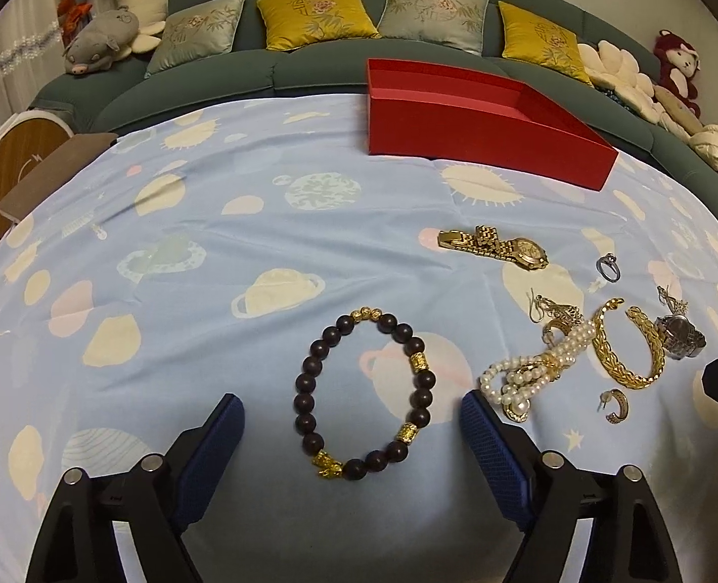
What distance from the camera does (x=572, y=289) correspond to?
0.500 ft

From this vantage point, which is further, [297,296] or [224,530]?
[297,296]

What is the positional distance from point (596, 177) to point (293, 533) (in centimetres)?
35.0

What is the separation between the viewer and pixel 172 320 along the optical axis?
133 millimetres

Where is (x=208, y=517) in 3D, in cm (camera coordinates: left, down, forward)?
(5.5, 8.1, 8.2)

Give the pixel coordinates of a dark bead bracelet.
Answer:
(365, 392)

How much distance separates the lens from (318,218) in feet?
0.606

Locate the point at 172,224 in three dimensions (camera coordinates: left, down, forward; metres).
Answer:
(0.128, -0.048, 0.186)

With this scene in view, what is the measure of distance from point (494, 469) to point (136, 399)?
0.457 feet

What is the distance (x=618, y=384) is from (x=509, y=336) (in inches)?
2.78

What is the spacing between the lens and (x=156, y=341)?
0.402 feet

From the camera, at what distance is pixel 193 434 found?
3.09 inches

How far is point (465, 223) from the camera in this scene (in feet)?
0.602

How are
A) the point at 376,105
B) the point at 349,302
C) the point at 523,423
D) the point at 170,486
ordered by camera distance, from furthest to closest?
1. the point at 376,105
2. the point at 349,302
3. the point at 523,423
4. the point at 170,486

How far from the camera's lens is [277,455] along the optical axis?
10.0 cm

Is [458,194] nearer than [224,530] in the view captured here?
No

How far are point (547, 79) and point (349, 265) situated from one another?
112.8cm

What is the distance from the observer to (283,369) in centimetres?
12.2
